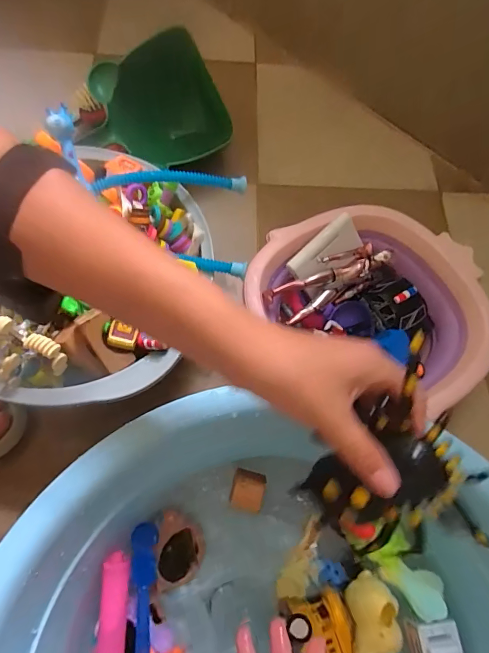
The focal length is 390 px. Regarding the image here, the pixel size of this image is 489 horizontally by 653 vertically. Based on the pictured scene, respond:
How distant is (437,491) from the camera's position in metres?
0.232

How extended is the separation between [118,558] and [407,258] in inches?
18.33

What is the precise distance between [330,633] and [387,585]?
0.068 meters

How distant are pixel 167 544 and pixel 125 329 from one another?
0.204 meters

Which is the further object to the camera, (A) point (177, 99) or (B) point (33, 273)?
(A) point (177, 99)

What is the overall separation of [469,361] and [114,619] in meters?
0.434

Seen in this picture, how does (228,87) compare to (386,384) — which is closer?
(386,384)

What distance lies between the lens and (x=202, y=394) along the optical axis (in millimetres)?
317

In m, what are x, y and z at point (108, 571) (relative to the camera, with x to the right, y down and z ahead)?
(-0.121, 0.217, 0.342)

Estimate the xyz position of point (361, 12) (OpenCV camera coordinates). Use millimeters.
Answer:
(263, -703, 906)

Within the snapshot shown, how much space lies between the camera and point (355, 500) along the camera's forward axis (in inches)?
9.43

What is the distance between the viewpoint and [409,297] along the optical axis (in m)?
0.484

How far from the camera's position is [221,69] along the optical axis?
2.569ft

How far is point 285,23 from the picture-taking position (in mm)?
948

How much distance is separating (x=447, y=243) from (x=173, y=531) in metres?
0.455

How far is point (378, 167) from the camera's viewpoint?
675 mm

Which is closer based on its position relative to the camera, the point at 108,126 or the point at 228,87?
the point at 108,126

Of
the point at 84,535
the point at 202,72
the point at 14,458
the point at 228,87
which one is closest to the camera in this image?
the point at 84,535

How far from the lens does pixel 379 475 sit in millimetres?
225

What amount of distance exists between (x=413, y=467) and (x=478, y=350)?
10.74 inches

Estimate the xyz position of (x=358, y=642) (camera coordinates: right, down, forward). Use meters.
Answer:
(0.100, 0.276, 0.338)

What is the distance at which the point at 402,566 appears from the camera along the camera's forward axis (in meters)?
0.362

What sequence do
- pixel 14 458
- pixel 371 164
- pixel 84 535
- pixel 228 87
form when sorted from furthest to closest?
1. pixel 228 87
2. pixel 371 164
3. pixel 14 458
4. pixel 84 535
